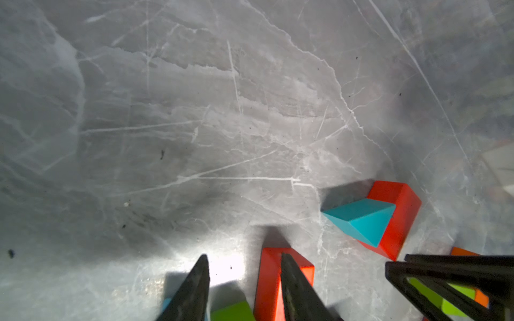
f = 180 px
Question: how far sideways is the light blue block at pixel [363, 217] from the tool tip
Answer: 89 millimeters right

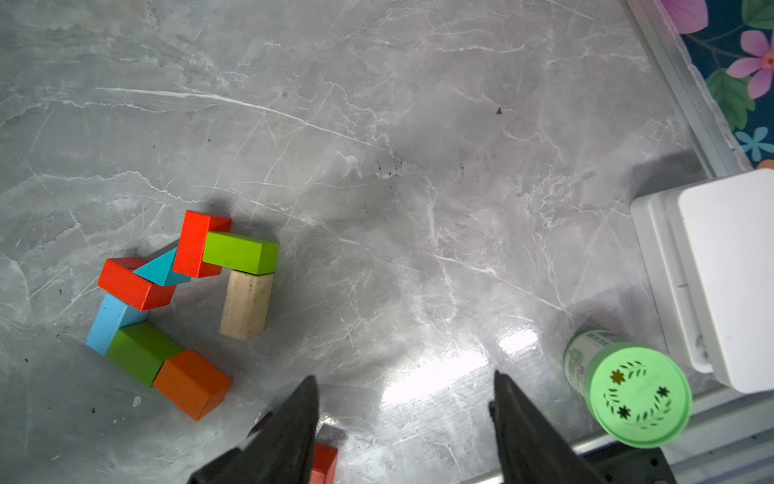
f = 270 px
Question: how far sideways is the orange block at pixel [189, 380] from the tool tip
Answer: 211 millimeters left

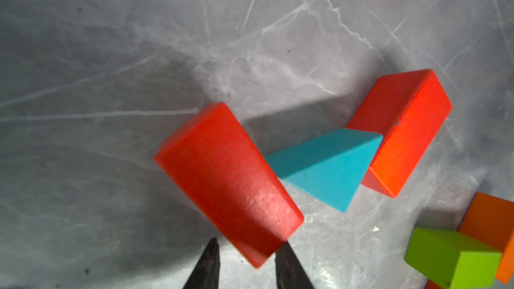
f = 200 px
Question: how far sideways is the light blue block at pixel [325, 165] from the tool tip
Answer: 31 millimeters right

